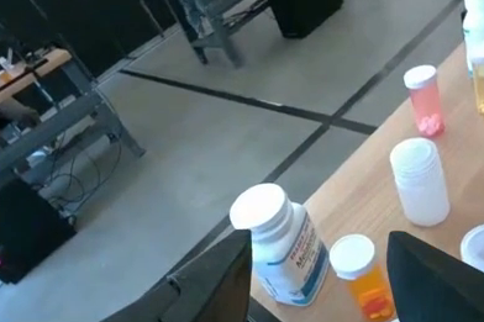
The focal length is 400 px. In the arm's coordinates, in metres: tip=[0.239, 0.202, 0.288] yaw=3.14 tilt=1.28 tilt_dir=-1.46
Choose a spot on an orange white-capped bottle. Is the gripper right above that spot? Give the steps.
Orange white-capped bottle: pixel (358, 269)
Spot straight below the gripper: below the image
Error right in the image ≈ -0.009 m
Error up in the image ≈ 0.070 m
Image right, in the arm's axes = (cos(yaw), sin(yaw)) = (cos(3.14), sin(3.14)) = (-1.000, 0.002)
Image up, in the arm's axes = (-sin(yaw), cos(yaw)) = (-0.002, -1.000)
Move = error right × image right + error up × image up = -0.009 × (-1.000, 0.002) + 0.070 × (-0.002, -1.000) = (0.009, -0.070) m
Target = tip + move = (0.239, 0.202) + (0.009, -0.070) = (0.248, 0.132) m
Distance to move = √(0.009² + (-0.070)²) = 0.071 m
Lined up (within 0.02 m)? 0.071 ≥ 0.02, so no
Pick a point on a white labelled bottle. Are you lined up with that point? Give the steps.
White labelled bottle: pixel (278, 242)
Spot straight below the gripper: below the image
Error right in the image ≈ -0.055 m
Error up in the image ≈ 0.101 m
Image right, in the arm's axes = (cos(yaw), sin(yaw)) = (cos(3.14), sin(3.14)) = (-1.000, 0.002)
Image up, in the arm's axes = (-sin(yaw), cos(yaw)) = (-0.002, -1.000)
Move = error right × image right + error up × image up = -0.055 × (-1.000, 0.002) + 0.101 × (-0.002, -1.000) = (0.055, -0.101) m
Target = tip + move = (0.239, 0.202) + (0.055, -0.101) = (0.294, 0.101) m
Distance to move = √(0.055² + (-0.101)²) = 0.115 m
Lined up (within 0.02 m)? 0.115 ≥ 0.02, so no
